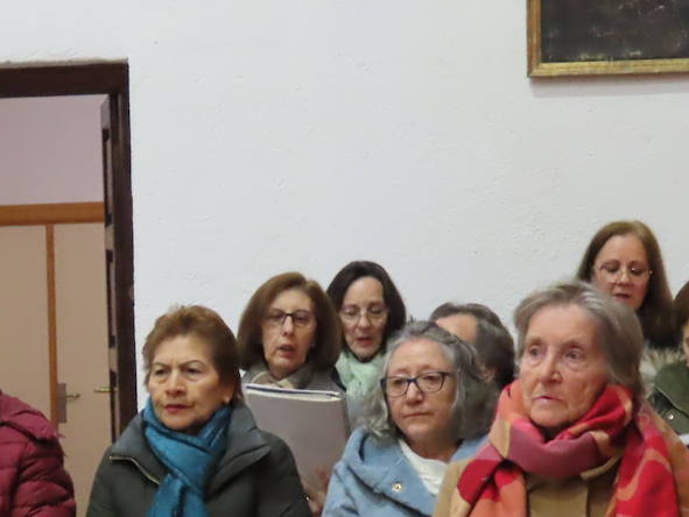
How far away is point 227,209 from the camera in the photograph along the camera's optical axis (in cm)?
562

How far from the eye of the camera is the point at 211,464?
11.9ft

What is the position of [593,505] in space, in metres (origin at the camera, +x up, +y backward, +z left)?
(-0.37, -2.60, -0.37)

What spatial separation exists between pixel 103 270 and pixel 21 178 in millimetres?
667

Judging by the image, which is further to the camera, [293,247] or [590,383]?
[293,247]

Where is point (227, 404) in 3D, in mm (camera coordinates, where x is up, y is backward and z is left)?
(-314, -3744, 250)

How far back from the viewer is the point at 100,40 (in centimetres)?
567

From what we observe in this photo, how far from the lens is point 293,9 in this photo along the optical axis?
563cm

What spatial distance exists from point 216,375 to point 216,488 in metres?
0.24

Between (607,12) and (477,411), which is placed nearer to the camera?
(477,411)

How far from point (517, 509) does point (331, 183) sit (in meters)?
3.08

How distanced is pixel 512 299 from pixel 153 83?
4.41ft

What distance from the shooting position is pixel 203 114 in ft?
18.5

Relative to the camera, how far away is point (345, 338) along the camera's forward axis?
4.84 meters

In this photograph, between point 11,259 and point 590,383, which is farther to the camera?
point 11,259

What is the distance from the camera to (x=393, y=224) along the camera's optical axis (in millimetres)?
5564

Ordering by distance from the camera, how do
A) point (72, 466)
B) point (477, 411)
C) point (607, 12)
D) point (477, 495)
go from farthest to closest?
point (72, 466) → point (607, 12) → point (477, 411) → point (477, 495)

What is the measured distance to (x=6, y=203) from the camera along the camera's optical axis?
940 cm

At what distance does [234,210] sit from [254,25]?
1.95 ft

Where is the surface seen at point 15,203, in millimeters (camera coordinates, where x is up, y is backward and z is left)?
(299, -9392, 1770)

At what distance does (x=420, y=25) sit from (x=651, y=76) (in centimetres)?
73

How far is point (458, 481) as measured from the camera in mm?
2659

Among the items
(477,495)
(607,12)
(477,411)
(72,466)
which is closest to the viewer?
(477,495)
